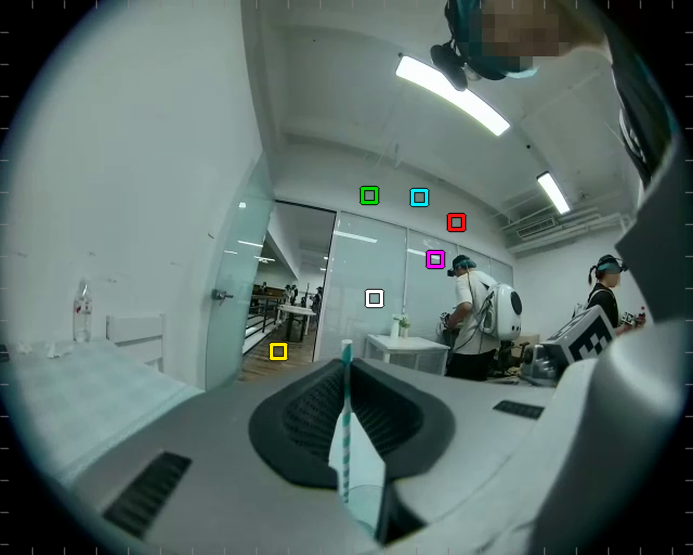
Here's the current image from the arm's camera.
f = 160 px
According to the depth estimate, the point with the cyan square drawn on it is 2.48 metres from the camera.
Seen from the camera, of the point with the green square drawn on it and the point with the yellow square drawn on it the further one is the point with the yellow square drawn on it.
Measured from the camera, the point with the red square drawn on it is 2.61 metres away.
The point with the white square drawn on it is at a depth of 2.04 metres.
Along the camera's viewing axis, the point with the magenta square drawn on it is 2.36 metres out.
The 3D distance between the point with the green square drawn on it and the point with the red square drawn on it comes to 1.74 metres.
